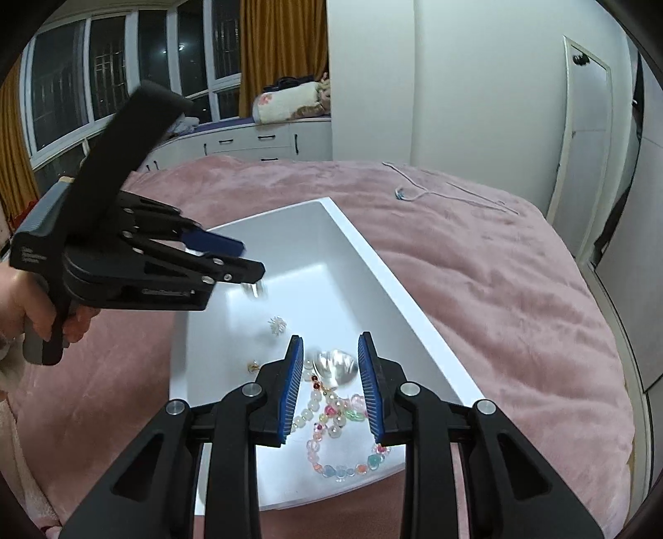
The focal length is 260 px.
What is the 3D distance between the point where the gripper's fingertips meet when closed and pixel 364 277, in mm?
106

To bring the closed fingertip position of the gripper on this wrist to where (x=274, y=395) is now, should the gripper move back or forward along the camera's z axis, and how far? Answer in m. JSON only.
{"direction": "back", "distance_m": 0.055}

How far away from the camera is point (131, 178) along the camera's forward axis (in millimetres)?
822

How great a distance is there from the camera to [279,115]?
52.78 inches

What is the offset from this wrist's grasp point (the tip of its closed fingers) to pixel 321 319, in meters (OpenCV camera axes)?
(-0.013, 0.014, 0.165)

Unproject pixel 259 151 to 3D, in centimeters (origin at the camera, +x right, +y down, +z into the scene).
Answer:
(-50.0, -86.4, 157.1)

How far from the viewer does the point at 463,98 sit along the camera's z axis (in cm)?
83.3

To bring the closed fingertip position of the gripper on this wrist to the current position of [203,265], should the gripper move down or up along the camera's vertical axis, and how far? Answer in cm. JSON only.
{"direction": "up", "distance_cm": 4.2}

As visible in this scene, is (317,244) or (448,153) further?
(448,153)

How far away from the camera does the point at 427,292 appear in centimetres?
30.0

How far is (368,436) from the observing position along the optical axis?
18.9 cm

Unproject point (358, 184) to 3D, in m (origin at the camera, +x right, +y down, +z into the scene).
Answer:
(0.059, -0.199, 0.533)

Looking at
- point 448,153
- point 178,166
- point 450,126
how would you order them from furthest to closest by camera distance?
point 448,153, point 450,126, point 178,166

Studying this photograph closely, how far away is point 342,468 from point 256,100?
1.85m

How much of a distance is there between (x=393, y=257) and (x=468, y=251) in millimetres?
128

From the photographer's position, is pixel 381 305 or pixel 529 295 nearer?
pixel 381 305

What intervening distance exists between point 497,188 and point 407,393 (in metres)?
1.38

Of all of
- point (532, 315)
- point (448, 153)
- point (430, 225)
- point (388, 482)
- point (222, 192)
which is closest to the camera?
point (388, 482)

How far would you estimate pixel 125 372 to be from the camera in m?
0.22

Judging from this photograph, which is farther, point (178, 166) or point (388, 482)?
point (178, 166)

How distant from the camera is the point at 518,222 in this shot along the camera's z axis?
41.9 centimetres

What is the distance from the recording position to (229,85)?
5.808 feet

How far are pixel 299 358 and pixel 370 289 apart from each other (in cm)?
12.3

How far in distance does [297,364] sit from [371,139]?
119.7 centimetres

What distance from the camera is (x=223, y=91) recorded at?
1855mm

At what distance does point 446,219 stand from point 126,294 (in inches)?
18.32

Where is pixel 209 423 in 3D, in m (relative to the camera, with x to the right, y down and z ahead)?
(-0.037, 0.045, 0.062)
